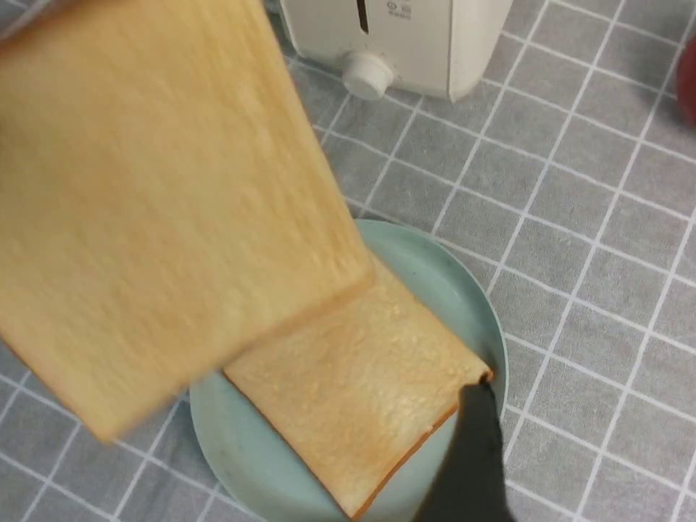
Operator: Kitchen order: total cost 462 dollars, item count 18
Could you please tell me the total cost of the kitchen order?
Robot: 462 dollars
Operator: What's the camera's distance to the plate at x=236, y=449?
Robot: about 390 millimeters
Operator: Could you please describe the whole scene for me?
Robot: A slice of toasted bread lies on a pale green plate, and another slice is held up close to the camera, looking blurry. The plate rests on a grey surface with a white grid pattern. Part of a cream-coloured appliance with a round knob is visible at the top, and a dark gripper tip shows at the bottom.
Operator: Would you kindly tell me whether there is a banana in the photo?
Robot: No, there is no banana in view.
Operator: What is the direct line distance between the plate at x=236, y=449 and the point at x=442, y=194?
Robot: about 203 millimeters
